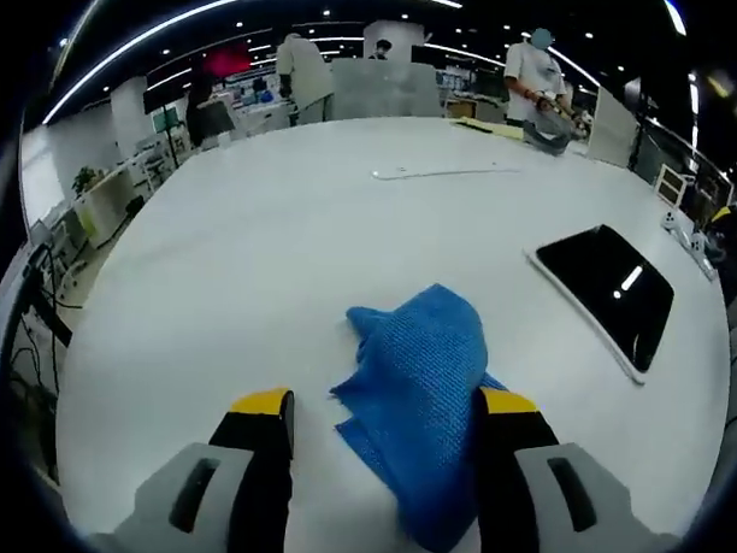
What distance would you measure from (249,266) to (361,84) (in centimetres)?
92.1

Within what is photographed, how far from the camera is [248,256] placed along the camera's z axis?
0.741 ft

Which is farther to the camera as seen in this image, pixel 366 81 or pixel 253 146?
pixel 366 81

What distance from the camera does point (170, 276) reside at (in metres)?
0.21

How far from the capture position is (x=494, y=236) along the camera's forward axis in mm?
234

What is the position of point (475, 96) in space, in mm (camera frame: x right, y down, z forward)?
(2074, -3588, 3806)

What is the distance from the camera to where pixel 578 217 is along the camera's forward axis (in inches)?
10.83

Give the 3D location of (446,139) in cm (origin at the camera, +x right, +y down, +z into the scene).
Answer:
(19.1, -34.4, 54.9)

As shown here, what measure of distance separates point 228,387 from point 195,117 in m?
2.02

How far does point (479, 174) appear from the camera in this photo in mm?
367

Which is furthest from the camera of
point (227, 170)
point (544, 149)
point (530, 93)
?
point (530, 93)

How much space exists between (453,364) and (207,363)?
15.6 centimetres

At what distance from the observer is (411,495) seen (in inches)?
3.16

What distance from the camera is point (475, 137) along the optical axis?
59.8cm

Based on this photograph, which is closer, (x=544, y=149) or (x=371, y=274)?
(x=371, y=274)

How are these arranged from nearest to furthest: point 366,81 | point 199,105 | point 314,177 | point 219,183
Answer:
point 314,177 < point 219,183 < point 366,81 < point 199,105

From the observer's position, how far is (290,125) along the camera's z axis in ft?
6.99

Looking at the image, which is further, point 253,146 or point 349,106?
point 349,106

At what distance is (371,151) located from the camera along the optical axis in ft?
1.48

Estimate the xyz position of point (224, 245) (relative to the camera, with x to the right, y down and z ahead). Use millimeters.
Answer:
(-155, -34, 242)

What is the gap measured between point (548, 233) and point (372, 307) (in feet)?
0.75

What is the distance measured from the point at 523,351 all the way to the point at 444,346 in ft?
0.24

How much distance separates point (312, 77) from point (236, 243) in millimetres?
2207
